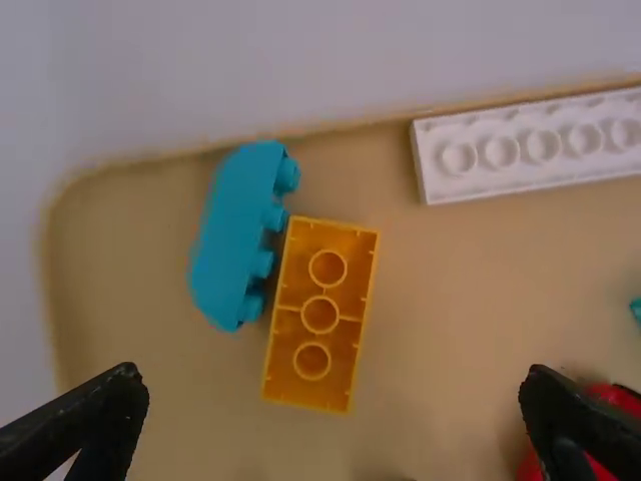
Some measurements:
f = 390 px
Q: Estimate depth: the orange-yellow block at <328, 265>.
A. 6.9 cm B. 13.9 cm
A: B
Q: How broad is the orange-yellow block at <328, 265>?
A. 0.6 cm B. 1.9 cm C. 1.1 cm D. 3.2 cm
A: D
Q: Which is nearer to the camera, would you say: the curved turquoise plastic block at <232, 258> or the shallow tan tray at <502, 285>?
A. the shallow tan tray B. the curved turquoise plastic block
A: B
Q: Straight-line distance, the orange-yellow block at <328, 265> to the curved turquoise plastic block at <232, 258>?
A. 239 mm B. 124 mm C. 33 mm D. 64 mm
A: C
